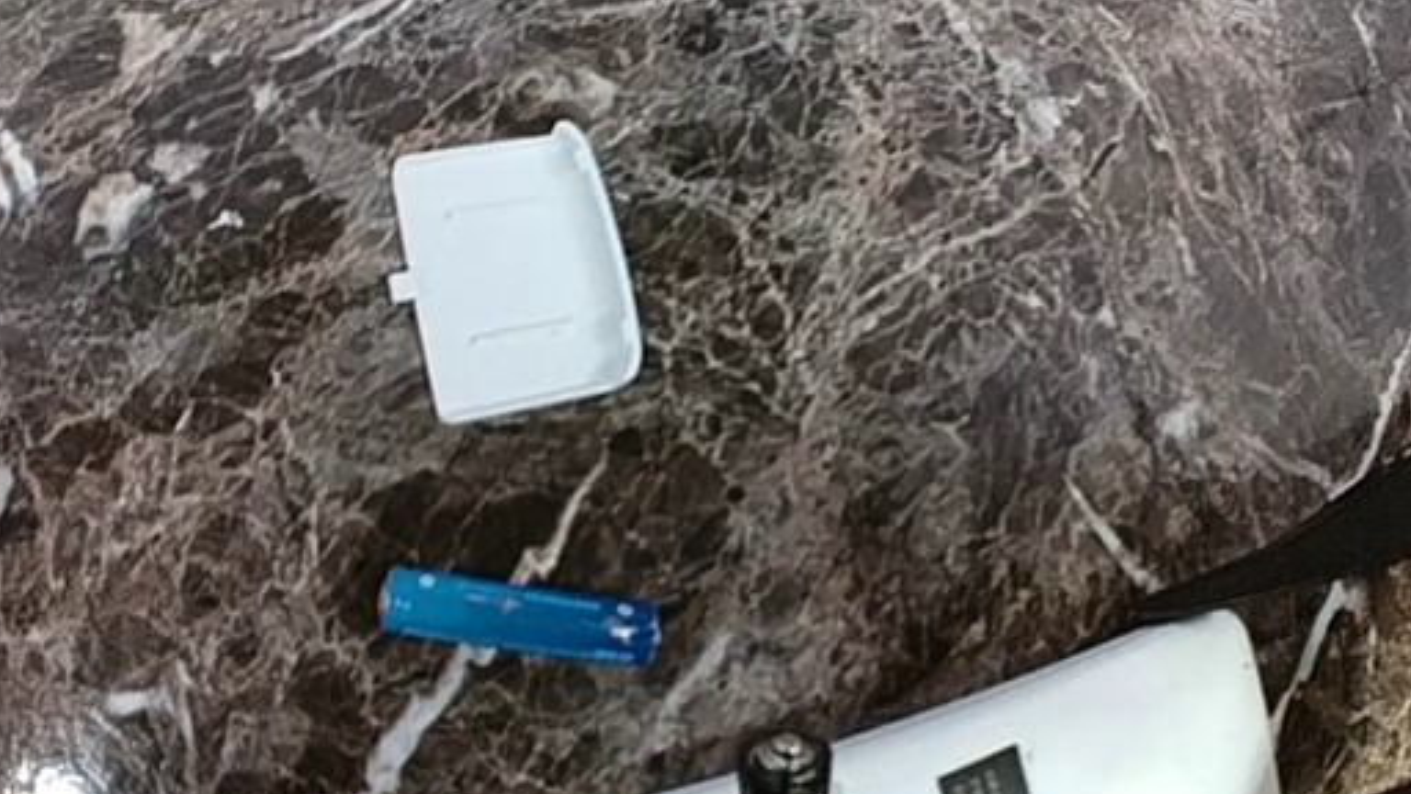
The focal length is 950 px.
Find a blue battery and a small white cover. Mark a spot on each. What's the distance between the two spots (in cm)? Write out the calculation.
Blue battery: at (428, 605), depth ≈ 13.0 cm
Small white cover: at (513, 279), depth ≈ 15.8 cm
Gap in the image plane ≈ 5.0 cm
Depth gap = 15.8 - 13.0 = 2.8 cm
Total distance = √(gap in the image plane² + depth gap²) = √(5.0² + 2.8²) = 5.7 cm
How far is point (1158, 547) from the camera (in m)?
0.19
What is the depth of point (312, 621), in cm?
13.1
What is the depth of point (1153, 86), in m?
0.24
